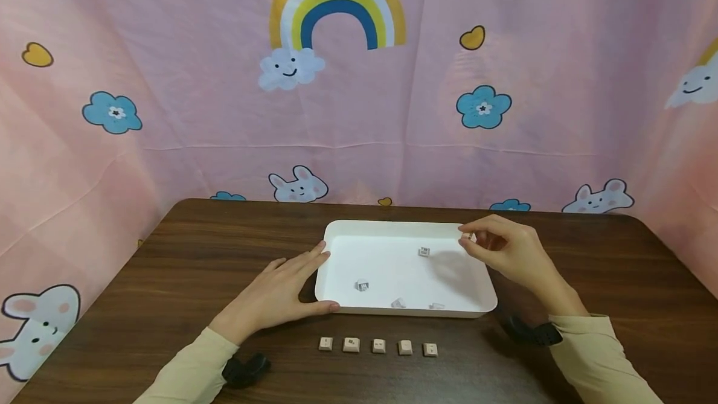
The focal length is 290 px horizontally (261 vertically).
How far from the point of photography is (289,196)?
0.636m

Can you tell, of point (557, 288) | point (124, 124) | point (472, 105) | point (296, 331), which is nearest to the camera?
point (557, 288)

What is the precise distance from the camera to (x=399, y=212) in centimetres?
62.0

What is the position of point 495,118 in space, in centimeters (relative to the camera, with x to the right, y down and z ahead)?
(22.7, -15.4, 48.2)

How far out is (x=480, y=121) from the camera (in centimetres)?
49.0

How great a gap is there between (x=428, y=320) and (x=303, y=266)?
0.207 meters

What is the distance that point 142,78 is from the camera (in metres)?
0.471

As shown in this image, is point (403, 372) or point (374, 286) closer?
point (403, 372)

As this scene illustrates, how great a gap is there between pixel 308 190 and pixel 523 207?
46.4 centimetres

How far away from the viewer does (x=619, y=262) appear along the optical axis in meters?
0.526

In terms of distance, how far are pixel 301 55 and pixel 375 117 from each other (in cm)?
15.1

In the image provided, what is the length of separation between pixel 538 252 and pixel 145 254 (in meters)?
0.646

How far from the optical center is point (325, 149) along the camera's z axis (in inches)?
21.18

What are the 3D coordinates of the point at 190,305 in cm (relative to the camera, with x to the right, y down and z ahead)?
(-26.5, 18.1, 45.7)

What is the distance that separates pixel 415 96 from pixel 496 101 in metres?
0.129

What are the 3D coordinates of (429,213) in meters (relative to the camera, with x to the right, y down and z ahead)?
(0.151, 0.027, 0.621)

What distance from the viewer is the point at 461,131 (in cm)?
50.6

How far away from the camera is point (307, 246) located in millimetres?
548

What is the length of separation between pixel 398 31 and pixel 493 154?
28.6 cm

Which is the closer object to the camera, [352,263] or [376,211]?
[352,263]

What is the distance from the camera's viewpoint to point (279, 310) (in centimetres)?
37.7

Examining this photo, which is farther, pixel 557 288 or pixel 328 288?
pixel 328 288

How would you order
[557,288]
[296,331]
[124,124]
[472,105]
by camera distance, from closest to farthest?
[557,288], [296,331], [472,105], [124,124]
